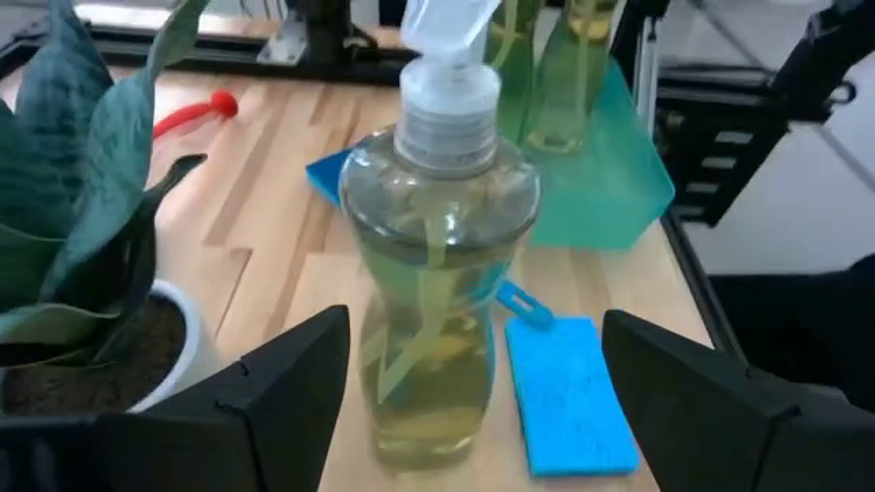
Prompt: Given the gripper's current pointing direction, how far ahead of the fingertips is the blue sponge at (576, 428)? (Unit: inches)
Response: about 4.5 in

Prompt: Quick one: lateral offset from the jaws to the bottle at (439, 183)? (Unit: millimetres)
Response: left: 11 mm

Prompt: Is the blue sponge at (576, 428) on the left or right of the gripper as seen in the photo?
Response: right

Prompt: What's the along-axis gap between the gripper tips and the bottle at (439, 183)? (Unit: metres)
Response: about 0.023 m

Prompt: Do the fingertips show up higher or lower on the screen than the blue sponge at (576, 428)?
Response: higher

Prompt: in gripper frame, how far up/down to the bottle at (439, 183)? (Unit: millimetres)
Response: up: 31 mm

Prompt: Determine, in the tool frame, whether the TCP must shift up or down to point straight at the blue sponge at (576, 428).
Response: down

